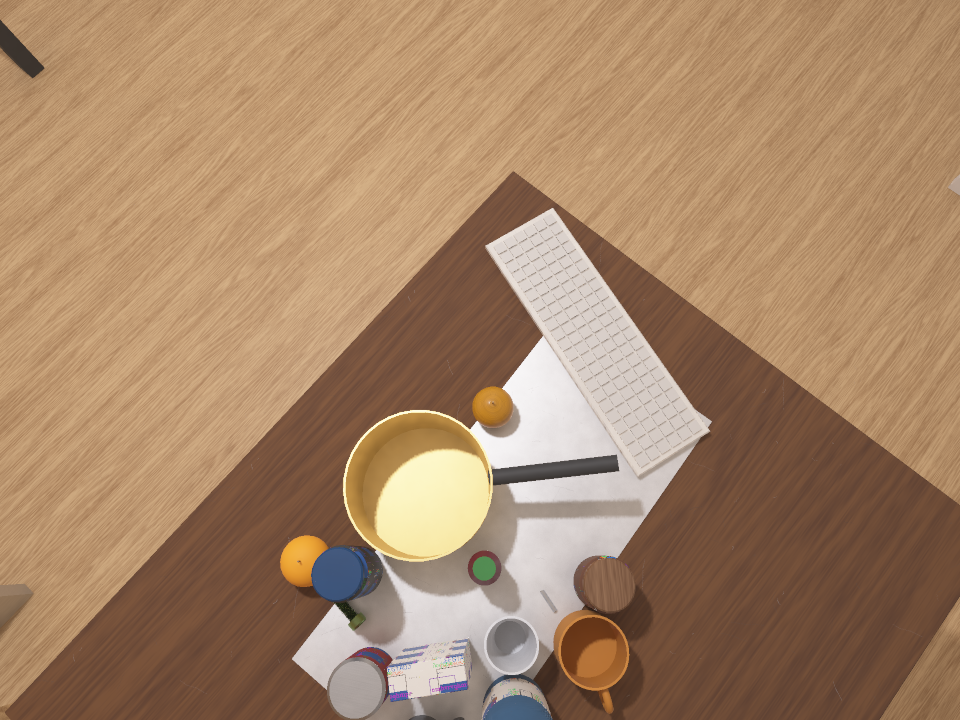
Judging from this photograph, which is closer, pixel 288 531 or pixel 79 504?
pixel 288 531

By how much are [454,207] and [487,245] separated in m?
1.065

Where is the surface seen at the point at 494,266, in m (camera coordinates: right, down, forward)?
(0.024, -0.152, 1.143)

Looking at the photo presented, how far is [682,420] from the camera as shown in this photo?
105.4 centimetres

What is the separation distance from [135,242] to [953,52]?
266.4cm

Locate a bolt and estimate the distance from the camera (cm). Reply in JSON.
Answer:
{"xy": [351, 615], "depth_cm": 98.7}

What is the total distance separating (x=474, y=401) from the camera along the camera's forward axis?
1.040m

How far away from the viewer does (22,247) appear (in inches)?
84.63

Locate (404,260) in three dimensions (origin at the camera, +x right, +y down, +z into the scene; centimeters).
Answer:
(-22.7, -29.9, 211.5)

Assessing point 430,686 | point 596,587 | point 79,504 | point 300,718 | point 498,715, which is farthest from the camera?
point 79,504

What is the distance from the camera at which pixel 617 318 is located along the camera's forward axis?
109.6 centimetres

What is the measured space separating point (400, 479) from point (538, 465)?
23.1 cm

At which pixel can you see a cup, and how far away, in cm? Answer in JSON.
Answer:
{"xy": [511, 645], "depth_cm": 98.4}

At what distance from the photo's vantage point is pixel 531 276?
1.117 meters

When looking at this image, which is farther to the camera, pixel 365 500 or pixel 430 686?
pixel 365 500

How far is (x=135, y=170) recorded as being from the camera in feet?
7.261

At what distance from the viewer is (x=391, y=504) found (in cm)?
103.9

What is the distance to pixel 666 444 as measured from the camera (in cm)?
104.2

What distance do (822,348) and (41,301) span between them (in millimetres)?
2301
